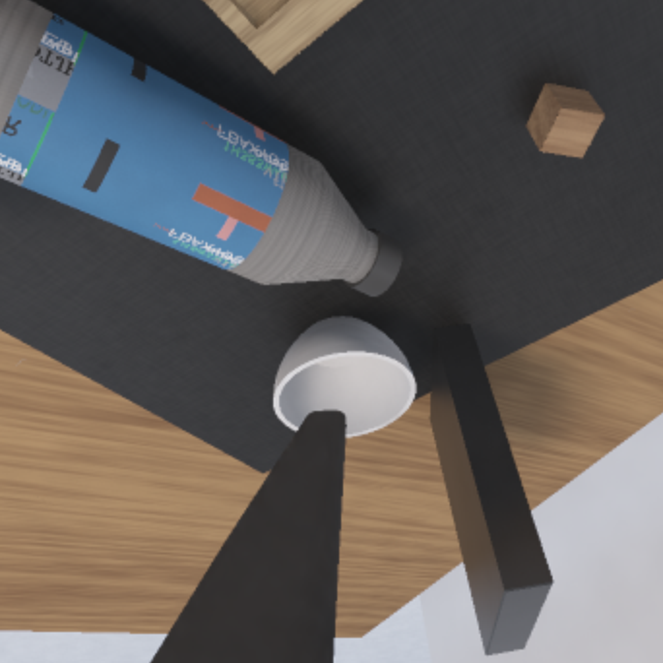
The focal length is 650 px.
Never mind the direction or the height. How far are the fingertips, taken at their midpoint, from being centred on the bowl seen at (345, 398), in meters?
0.209 meters

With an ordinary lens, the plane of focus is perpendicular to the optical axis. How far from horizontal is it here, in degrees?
48 degrees

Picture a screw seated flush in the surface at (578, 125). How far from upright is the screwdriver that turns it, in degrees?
0 degrees

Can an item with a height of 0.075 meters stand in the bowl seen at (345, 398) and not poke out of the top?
No

